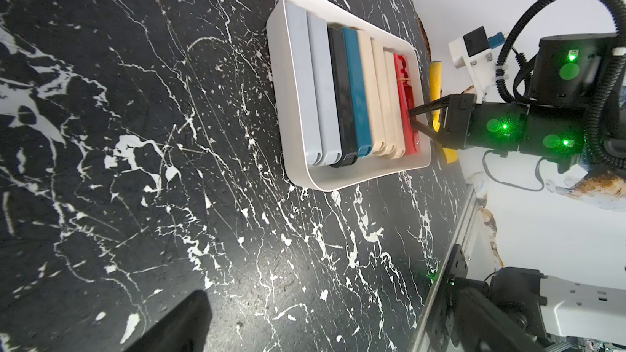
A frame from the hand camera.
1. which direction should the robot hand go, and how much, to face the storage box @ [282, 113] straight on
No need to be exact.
2 inches to the left, 1 inch up
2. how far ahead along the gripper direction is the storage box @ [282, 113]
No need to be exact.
Roughly 7 inches
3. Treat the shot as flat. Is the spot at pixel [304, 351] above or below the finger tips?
Below
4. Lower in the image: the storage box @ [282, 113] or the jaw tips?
The jaw tips
